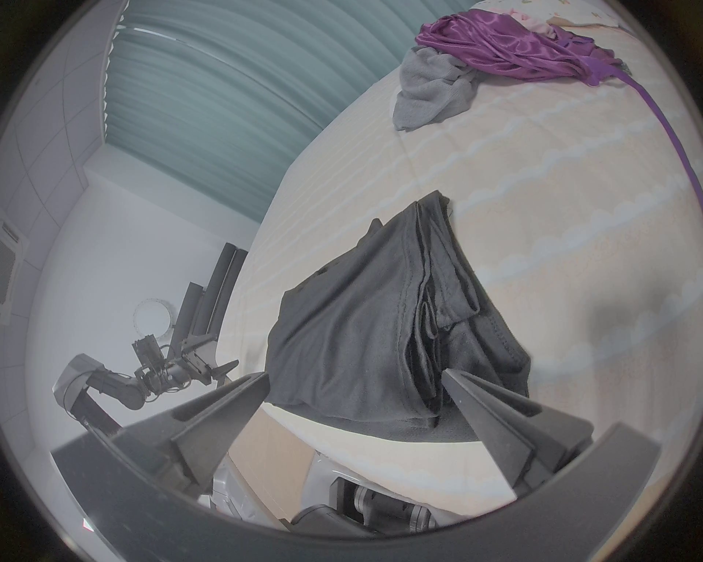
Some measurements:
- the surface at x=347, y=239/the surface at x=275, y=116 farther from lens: surface at x=275, y=116
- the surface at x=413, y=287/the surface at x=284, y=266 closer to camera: surface at x=413, y=287
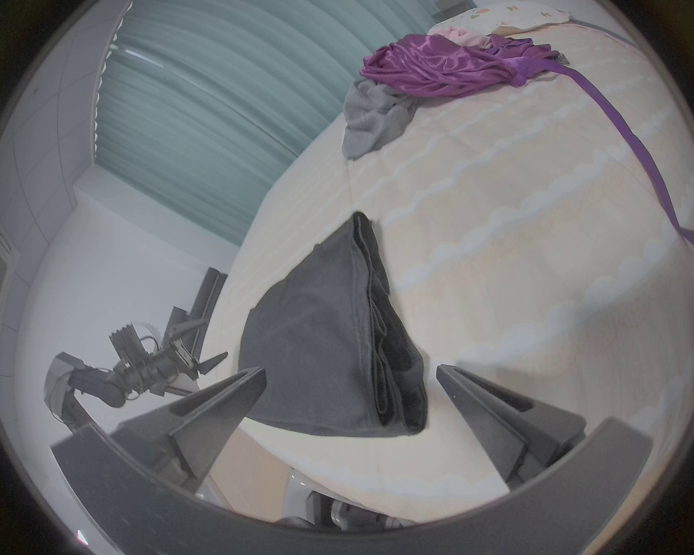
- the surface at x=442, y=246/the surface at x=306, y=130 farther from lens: surface at x=306, y=130
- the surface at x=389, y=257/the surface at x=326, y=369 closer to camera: surface at x=326, y=369
